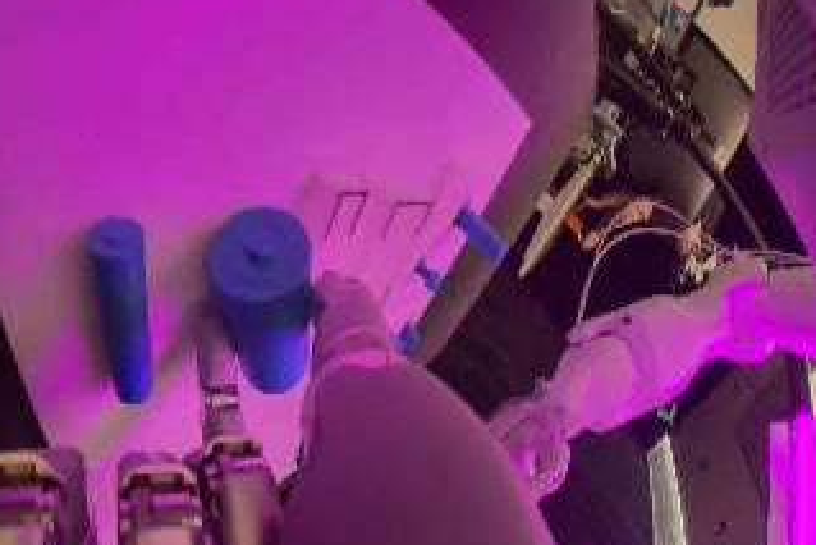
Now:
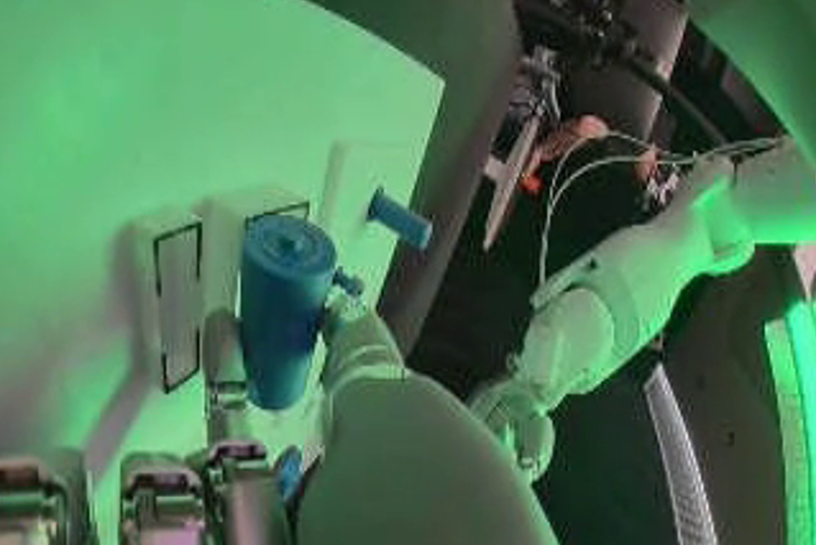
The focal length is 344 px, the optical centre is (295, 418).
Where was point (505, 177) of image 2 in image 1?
[552, 213]
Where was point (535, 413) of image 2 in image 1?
[555, 436]
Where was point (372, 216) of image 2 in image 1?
[457, 226]
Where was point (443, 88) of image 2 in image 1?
[527, 128]
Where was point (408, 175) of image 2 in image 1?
[484, 196]
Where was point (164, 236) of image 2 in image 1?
[340, 198]
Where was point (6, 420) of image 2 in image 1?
[170, 306]
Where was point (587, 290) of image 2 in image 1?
[618, 340]
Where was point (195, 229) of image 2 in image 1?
[358, 200]
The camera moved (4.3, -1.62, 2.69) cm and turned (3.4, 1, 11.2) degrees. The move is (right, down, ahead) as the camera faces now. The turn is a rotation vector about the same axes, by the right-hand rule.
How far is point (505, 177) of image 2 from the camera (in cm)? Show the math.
Match in image 1: (552, 213)
Lens distortion: too large to triangulate
Depth by eye ≈ 122.5 cm
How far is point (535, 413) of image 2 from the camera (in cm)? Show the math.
Match in image 1: (555, 436)
Lens distortion: too large to triangulate
Depth by eye ≈ 31.6 cm
